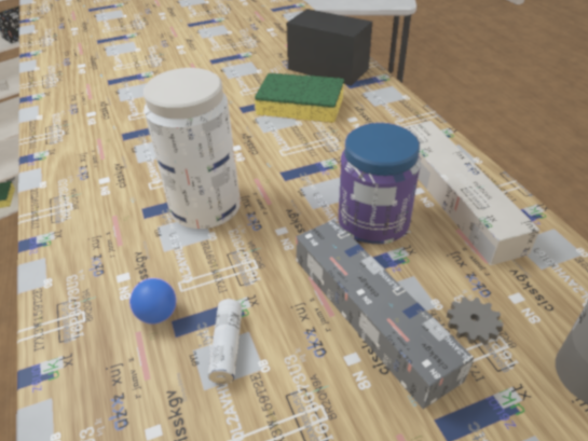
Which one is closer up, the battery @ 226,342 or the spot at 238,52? the battery @ 226,342
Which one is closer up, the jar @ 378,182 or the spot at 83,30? the jar @ 378,182
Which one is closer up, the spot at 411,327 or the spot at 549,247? the spot at 411,327
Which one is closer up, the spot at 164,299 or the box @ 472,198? the spot at 164,299
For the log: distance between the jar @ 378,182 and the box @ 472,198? about 11.7 cm
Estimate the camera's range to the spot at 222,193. about 51.5 cm
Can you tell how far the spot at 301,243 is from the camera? about 47.3 cm
